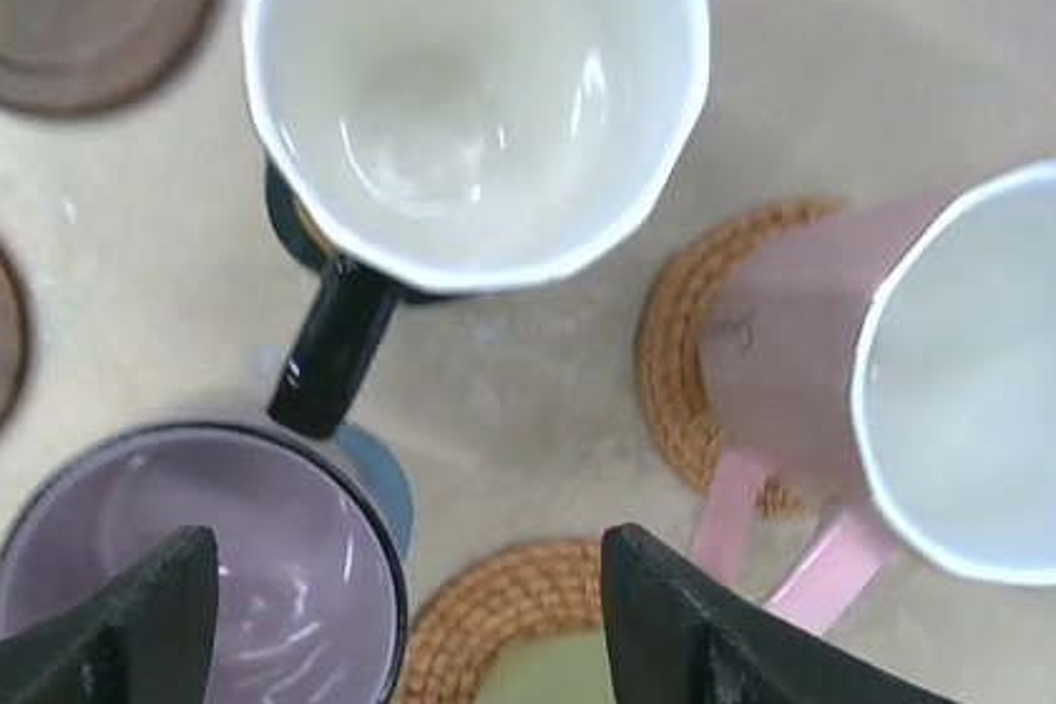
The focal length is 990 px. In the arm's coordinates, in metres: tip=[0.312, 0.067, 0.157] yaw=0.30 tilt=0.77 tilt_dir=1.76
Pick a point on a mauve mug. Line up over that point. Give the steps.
Mauve mug: at (313, 582)
Going straight down, the gripper lands at: (362, 428)
Error right in the picture ≈ -0.016 m
Error up in the picture ≈ -0.043 m
Picture right, in the arm's axes = (cos(yaw), sin(yaw)) = (cos(0.30), sin(0.30)) = (0.955, 0.296)
Picture up, in the arm's axes = (-sin(yaw), cos(yaw)) = (-0.296, 0.955)
Move = error right × picture right + error up × picture up = -0.016 × (0.955, 0.296) + (-0.043) × (-0.296, 0.955) = (-0.003, -0.046) m
Goal = tip + move = (0.312, 0.067) + (-0.003, -0.046) = (0.309, 0.021) m
Distance to move = √((-0.003)² + (-0.046)²) = 0.046 m
Lined up before the move (within 0.02 m)? 0.046 ≥ 0.02, so no
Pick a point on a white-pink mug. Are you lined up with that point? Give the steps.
White-pink mug: at (971, 368)
Going straight down, the gripper lands at: (362, 428)
Error right in the picture ≈ 0.159 m
Error up in the picture ≈ 0.019 m
Picture right, in the arm's axes = (cos(yaw), sin(yaw)) = (cos(0.30), sin(0.30)) = (0.955, 0.296)
Picture up, in the arm's axes = (-sin(yaw), cos(yaw)) = (-0.296, 0.955)
Move = error right × picture right + error up × picture up = 0.159 × (0.955, 0.296) + 0.019 × (-0.296, 0.955) = (0.146, 0.065) m
Goal = tip + move = (0.312, 0.067) + (0.146, 0.065) = (0.458, 0.132) m
Distance to move = √(0.146² + 0.065²) = 0.160 m
Lined up (within 0.02 m)? 0.160 ≥ 0.02, so no
